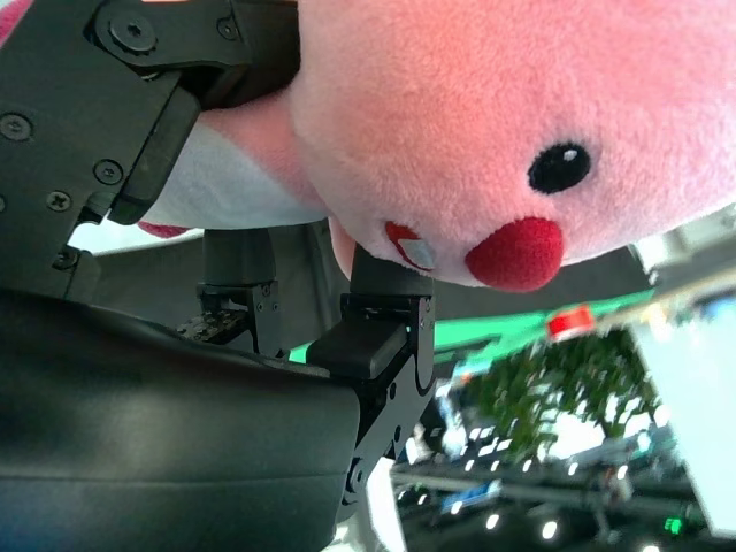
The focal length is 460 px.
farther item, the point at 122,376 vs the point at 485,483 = point at 485,483
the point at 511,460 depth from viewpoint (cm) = 407
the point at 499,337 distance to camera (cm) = 108
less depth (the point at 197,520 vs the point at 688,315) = point at 197,520
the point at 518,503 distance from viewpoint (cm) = 396
